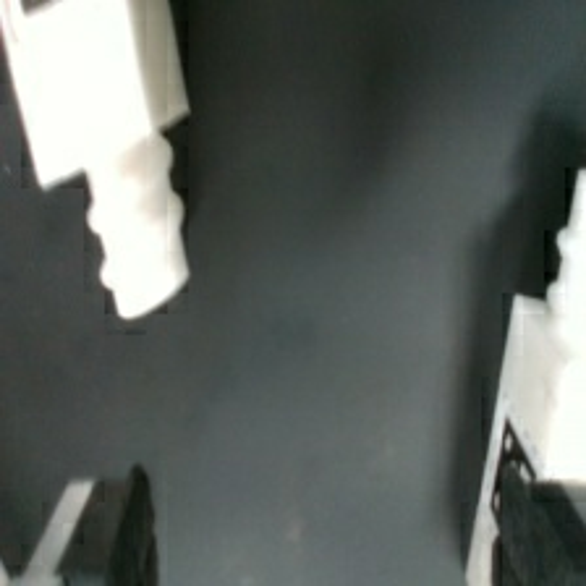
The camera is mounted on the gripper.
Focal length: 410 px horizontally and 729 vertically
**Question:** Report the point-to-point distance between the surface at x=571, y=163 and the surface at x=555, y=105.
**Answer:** 1.2cm

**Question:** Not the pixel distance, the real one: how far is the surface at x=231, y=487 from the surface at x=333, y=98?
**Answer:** 8.6cm

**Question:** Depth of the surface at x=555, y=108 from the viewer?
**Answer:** 12.4cm

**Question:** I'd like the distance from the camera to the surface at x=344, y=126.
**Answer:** 12.7cm

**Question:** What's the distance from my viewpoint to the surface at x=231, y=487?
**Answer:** 15.1cm

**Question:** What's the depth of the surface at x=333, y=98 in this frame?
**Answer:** 12.6cm

